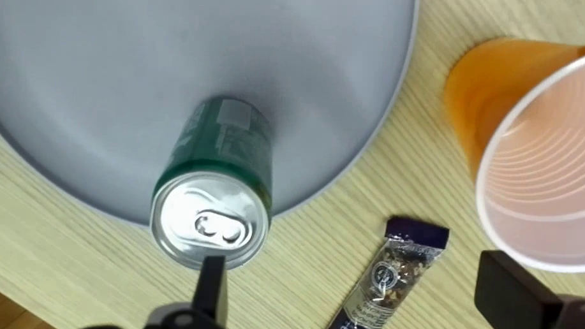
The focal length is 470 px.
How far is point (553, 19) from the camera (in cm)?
25.5
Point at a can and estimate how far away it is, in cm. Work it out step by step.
Position in the image: (210, 217)
Edge pixels: (157, 182), (270, 182)
Size in pixels = 270 - 157 = 113 px
Physical size ~ 5.1 cm
Depth = focal length * physical size / size in pixels = 470 * 5.1 / 113 = 21.2 cm
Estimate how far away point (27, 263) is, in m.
0.363
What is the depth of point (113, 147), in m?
0.304
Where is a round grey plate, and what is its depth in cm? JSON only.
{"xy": [91, 70], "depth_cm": 28.1}
